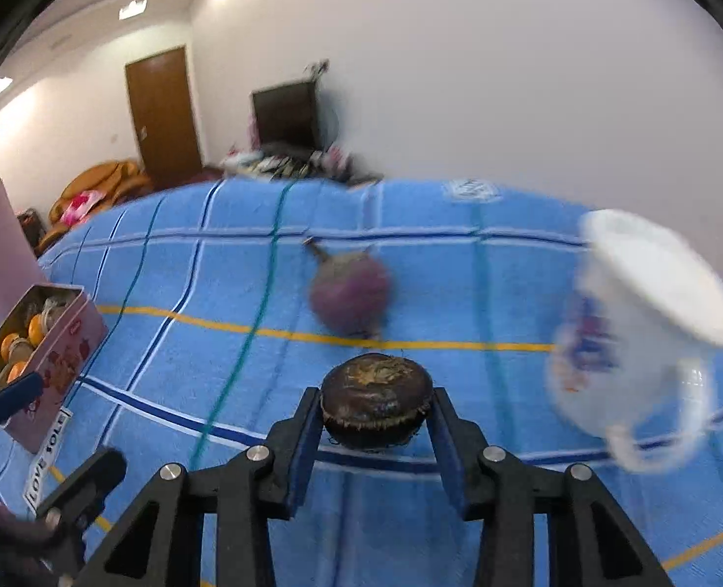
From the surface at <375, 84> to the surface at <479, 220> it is 54 in.
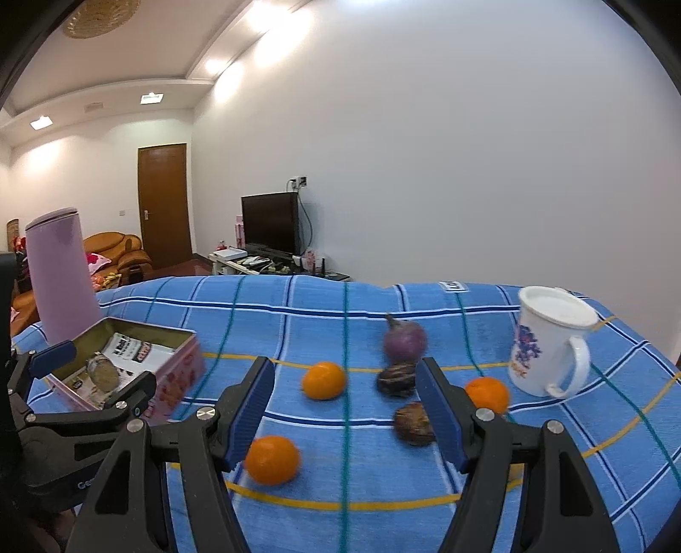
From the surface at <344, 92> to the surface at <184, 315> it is 65 in.
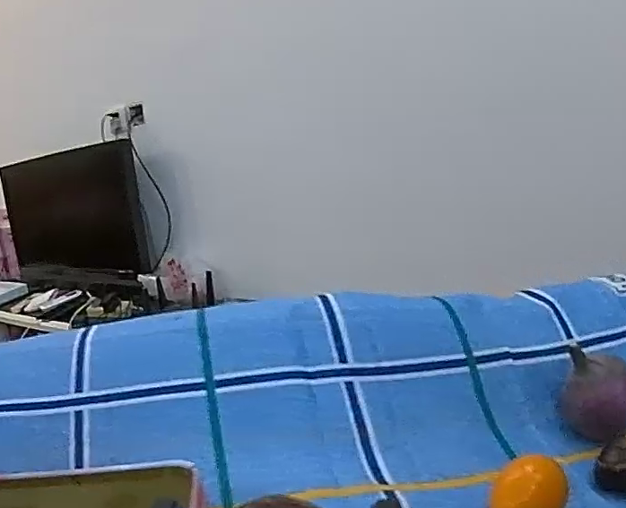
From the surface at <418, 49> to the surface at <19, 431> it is 49 in.
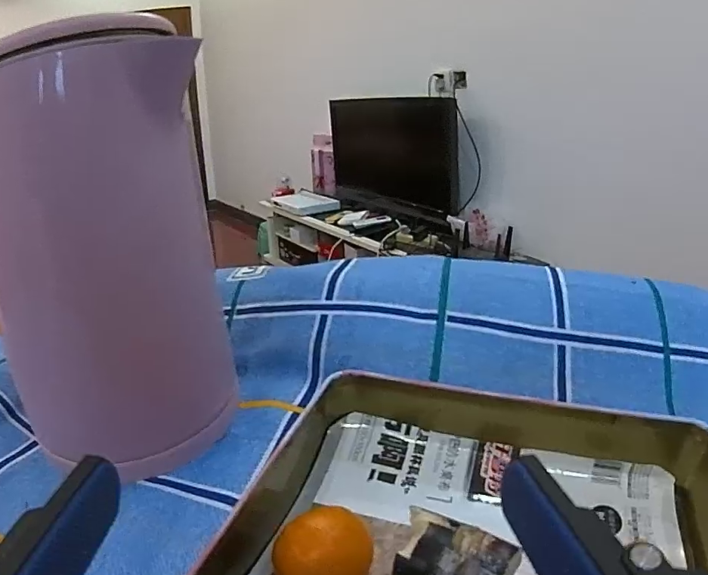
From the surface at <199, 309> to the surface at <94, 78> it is 5 in.
